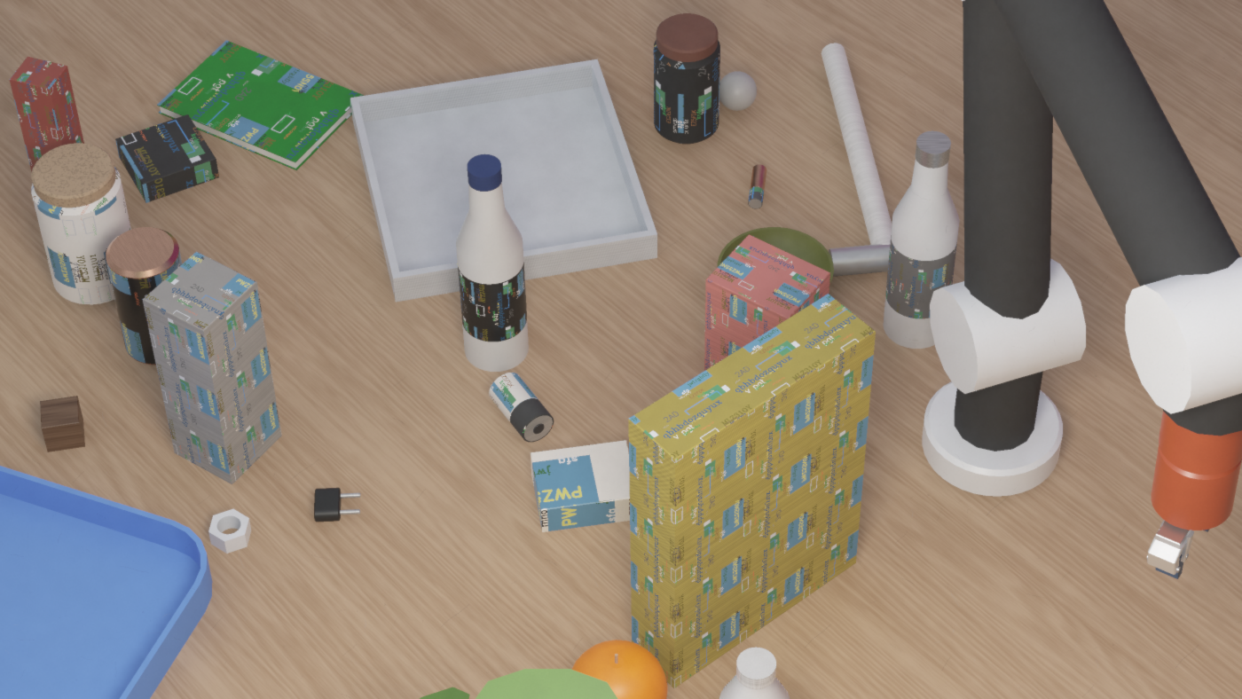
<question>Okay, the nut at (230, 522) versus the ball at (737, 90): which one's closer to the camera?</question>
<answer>The nut.</answer>
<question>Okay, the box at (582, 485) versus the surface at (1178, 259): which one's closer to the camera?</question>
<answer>The surface at (1178, 259).</answer>
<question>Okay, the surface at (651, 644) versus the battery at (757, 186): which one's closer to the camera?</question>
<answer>The surface at (651, 644).</answer>
